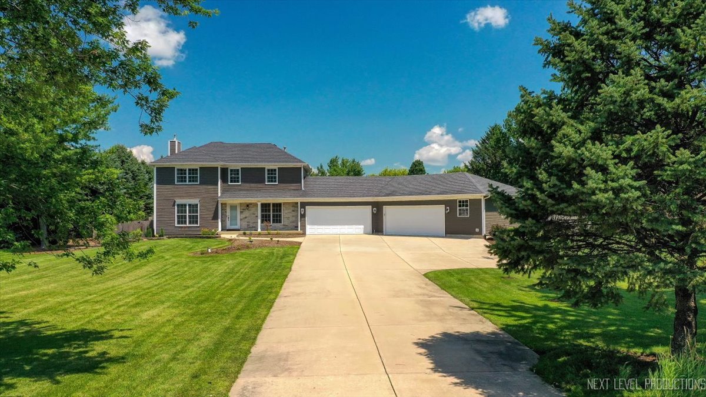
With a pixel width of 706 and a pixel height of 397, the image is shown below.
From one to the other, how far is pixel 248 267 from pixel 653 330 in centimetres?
1301

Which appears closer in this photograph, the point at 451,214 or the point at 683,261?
the point at 683,261

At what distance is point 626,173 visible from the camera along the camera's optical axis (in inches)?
161

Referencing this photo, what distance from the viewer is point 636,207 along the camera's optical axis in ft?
13.0

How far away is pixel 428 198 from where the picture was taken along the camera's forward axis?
88.0 feet

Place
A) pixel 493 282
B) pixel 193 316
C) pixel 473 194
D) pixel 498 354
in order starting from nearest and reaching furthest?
1. pixel 498 354
2. pixel 193 316
3. pixel 493 282
4. pixel 473 194

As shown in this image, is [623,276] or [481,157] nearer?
[623,276]

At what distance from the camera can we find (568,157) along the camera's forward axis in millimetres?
4324

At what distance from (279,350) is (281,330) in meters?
1.15

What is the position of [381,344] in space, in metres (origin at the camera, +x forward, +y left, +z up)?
(6.86, -0.52, -2.64)

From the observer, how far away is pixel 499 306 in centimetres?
963

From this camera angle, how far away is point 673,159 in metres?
3.95

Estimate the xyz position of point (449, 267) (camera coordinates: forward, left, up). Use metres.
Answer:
(15.59, -3.98, -2.83)

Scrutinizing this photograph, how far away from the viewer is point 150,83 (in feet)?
21.6

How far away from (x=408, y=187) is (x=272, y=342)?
75.5 ft

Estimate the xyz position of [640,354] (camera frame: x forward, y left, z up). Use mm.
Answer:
(6043, -4578, -2493)

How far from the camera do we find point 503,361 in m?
5.99

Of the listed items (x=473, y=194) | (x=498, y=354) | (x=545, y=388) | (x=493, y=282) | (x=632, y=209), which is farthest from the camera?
(x=473, y=194)

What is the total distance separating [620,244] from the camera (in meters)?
4.89

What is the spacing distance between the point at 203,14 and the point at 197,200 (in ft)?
75.6

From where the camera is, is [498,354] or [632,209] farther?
[498,354]

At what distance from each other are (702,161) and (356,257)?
14.8 m

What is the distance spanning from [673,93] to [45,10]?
795cm
